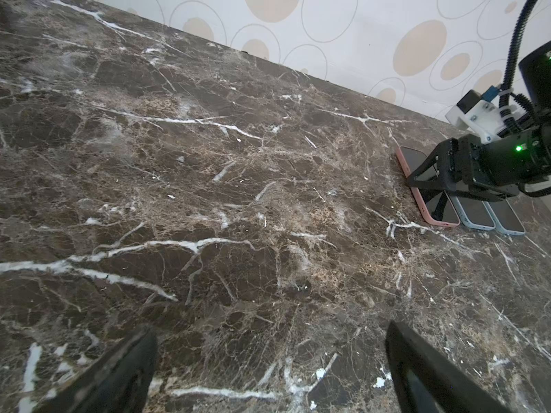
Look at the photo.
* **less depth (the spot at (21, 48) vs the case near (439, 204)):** the spot at (21, 48)
